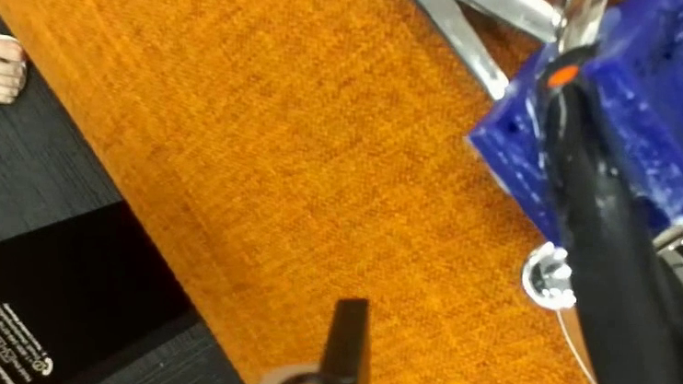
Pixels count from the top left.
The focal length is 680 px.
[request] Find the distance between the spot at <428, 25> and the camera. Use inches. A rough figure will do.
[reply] 8 inches or so.
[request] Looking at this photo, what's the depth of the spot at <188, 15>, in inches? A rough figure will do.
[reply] About 10 inches from the camera.
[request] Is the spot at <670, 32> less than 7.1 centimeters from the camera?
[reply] No
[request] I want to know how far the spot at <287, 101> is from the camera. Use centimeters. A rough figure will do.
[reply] Approximately 23 centimeters.
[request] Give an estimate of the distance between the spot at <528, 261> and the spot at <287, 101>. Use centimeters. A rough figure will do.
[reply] 10 centimeters
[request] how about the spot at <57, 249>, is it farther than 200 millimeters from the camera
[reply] Yes
